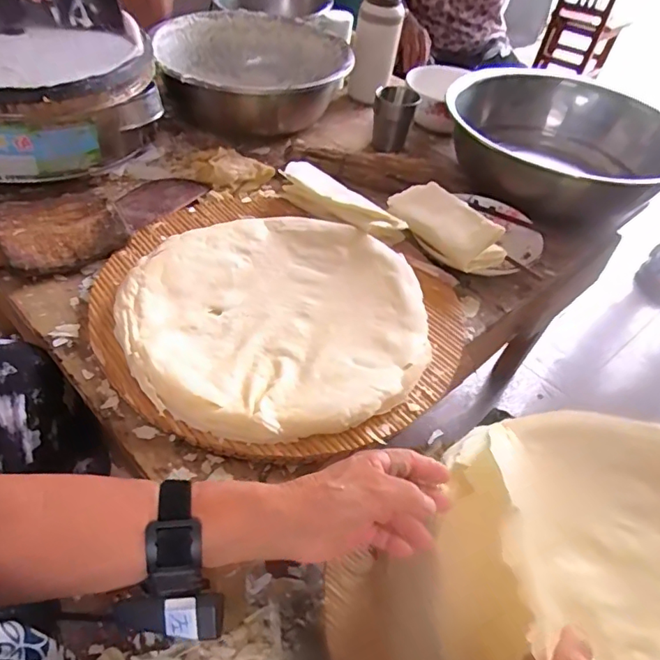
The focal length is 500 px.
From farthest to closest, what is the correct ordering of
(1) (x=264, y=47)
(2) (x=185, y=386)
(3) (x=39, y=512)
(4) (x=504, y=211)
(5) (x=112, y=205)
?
(1) (x=264, y=47) > (4) (x=504, y=211) > (5) (x=112, y=205) > (2) (x=185, y=386) > (3) (x=39, y=512)

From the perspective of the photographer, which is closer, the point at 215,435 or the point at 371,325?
the point at 215,435

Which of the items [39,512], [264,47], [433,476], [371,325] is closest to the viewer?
[39,512]

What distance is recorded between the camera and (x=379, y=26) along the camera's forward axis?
1.004m

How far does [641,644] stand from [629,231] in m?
1.642

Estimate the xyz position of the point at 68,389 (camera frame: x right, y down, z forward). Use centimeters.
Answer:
(-29.3, 6.7, 53.8)

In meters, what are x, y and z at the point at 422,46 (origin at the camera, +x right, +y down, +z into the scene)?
(0.235, -0.734, 1.395)

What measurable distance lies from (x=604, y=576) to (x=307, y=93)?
0.790 metres

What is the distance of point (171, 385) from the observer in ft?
1.486

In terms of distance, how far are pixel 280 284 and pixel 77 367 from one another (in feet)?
0.800

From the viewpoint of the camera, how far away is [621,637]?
40.7 centimetres

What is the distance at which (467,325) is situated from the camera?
2.045 ft

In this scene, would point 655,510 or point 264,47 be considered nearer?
point 655,510

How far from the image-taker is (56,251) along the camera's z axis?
60.3 centimetres

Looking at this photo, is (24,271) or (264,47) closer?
(24,271)

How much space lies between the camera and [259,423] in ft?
1.446

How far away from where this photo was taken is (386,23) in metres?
1.007

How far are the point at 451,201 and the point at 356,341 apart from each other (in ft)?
0.915

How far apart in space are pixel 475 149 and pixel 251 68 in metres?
0.543

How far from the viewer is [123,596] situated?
2.480ft

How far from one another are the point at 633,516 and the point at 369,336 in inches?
11.66

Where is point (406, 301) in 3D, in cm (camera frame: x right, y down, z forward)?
(8.5, -3.1, 58.5)

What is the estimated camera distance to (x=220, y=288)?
1.902 feet
